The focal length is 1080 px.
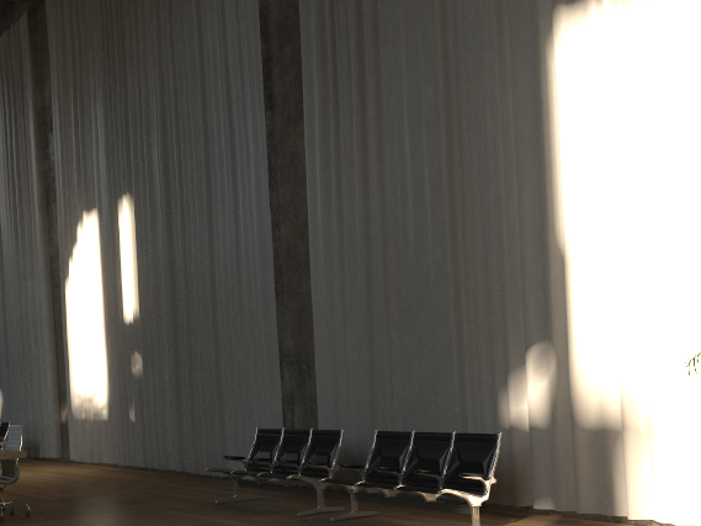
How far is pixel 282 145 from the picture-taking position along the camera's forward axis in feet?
45.2

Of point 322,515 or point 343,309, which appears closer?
point 322,515

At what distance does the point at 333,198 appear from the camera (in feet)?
40.6

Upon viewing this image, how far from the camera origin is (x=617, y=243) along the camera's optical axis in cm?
887

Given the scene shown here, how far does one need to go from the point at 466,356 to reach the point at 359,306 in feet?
6.48

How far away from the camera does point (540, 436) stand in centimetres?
961

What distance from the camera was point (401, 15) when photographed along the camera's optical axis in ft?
37.7

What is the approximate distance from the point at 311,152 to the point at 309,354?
241cm

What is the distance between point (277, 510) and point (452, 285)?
3.00 m

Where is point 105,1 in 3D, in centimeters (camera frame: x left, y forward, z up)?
(397, 1812, 418)

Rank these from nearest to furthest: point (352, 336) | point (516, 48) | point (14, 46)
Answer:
point (516, 48) → point (352, 336) → point (14, 46)

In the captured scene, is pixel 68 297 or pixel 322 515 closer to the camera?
pixel 322 515

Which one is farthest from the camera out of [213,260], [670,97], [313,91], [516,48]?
[213,260]

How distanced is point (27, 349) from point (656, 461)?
51.8 ft

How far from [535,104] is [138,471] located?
10.2 metres

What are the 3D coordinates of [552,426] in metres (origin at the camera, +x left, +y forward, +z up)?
(-1.78, 9.46, -1.44)

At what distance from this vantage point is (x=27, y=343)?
21.6m

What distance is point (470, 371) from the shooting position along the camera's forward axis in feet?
34.2

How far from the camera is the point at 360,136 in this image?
12.0 metres

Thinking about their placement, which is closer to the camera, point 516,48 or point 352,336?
point 516,48

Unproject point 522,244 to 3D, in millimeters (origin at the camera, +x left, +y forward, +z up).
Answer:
(-1551, 9822, 158)

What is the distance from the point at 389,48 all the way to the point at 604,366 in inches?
174

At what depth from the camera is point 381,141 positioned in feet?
38.5
